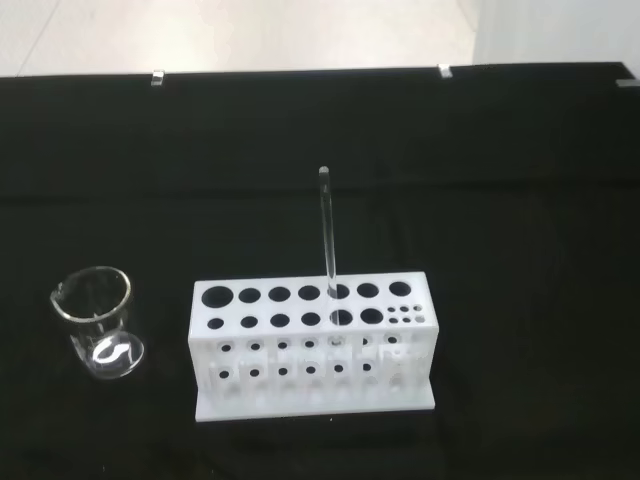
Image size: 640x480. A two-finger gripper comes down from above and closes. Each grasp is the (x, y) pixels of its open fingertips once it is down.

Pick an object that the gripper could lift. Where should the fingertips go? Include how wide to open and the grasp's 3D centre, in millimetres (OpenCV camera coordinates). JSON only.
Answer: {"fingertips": [[49, 330], [144, 296]], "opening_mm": 90, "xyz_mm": [-217, 70, 593]}

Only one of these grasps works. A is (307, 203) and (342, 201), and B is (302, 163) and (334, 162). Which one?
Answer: A

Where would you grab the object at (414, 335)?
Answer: [[313, 188], [314, 213]]

